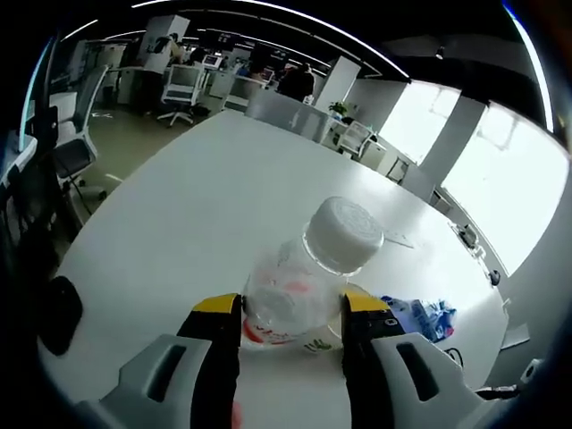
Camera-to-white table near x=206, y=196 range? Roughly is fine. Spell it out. twelve inches
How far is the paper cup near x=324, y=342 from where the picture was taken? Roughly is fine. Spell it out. six inches
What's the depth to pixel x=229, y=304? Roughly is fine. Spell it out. four inches
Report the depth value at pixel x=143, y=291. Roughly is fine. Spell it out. six inches
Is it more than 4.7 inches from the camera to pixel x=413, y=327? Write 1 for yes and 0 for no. 1
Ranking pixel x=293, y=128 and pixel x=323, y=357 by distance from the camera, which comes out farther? pixel x=293, y=128
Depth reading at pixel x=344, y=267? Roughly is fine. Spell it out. three inches
